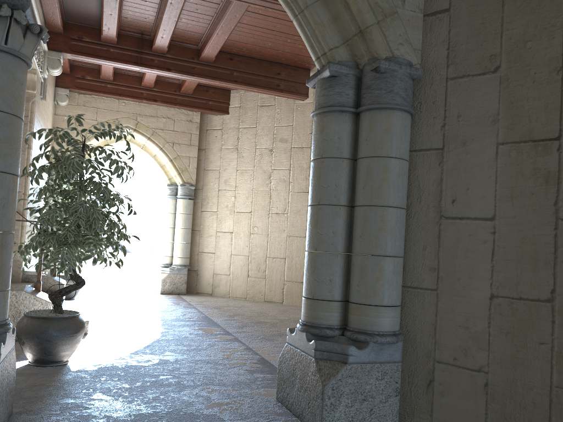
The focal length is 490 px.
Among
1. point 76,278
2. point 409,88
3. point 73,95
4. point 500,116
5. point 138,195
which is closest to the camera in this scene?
point 500,116

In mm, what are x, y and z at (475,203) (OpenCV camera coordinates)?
(887, -140, 2228)

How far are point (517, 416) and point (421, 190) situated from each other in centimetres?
109

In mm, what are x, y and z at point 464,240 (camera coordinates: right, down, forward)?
(846, 34, 2248)

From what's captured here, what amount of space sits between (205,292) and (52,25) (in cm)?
429

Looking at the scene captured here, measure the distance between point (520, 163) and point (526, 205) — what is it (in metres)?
0.19

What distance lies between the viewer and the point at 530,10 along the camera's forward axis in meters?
2.12

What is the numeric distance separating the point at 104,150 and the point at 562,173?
2.56 meters

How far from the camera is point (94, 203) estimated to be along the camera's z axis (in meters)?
3.34

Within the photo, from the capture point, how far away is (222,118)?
26.0 ft

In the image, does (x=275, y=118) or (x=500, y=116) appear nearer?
(x=500, y=116)

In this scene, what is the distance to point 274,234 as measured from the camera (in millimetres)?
7433

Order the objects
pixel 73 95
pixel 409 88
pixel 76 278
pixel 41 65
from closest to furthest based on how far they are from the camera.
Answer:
pixel 409 88, pixel 76 278, pixel 41 65, pixel 73 95

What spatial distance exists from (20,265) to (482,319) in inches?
184

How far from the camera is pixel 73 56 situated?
5.75 metres

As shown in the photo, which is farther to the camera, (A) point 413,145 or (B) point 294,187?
(B) point 294,187

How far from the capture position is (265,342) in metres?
4.26

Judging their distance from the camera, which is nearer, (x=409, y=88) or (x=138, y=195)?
(x=409, y=88)

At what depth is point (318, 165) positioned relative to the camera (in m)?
2.42

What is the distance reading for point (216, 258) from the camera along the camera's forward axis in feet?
25.7

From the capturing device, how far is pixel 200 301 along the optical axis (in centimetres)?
699

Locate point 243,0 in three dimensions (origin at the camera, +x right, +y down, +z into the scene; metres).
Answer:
(-0.33, -2.00, 4.18)

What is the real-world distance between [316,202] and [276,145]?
5230mm
